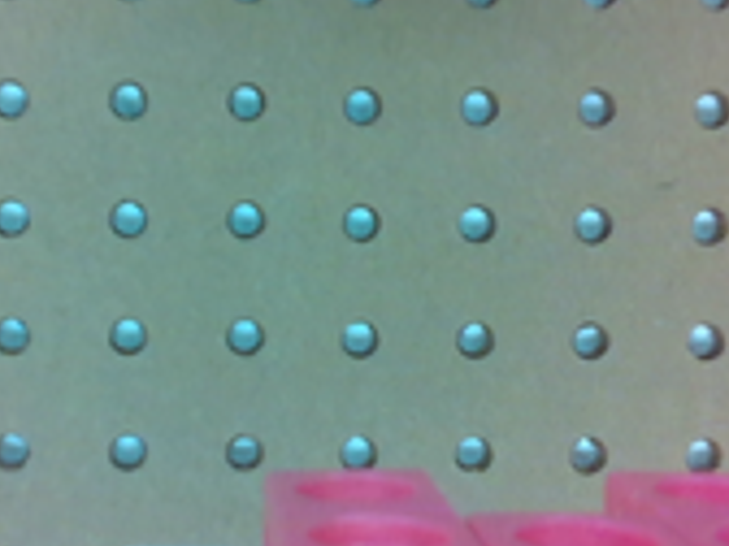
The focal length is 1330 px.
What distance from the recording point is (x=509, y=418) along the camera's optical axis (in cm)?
29.7

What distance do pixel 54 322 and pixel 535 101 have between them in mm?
115

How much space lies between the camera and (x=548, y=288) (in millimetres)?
296

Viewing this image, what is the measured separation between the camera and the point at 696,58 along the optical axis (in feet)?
0.974

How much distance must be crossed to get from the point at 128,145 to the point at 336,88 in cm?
4.6

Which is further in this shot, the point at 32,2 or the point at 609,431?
the point at 609,431

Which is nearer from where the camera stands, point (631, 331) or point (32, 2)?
point (32, 2)

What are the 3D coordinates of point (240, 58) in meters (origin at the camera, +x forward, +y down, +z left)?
(0.283, -0.046, 0.026)

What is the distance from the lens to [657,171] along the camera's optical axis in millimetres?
297

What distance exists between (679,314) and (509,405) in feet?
0.138

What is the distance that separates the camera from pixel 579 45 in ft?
0.961

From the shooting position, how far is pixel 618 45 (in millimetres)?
294

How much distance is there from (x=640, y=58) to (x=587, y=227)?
0.038 m

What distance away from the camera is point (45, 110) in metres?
0.278

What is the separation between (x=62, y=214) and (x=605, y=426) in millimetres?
127

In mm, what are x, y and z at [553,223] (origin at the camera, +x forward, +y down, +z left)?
(295, -11, -41)

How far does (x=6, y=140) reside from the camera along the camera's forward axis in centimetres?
27.7

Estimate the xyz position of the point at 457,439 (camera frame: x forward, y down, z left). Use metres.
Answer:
(0.295, 0.037, -0.020)

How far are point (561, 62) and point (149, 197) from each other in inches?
3.69

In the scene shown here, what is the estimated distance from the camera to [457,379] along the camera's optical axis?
294mm
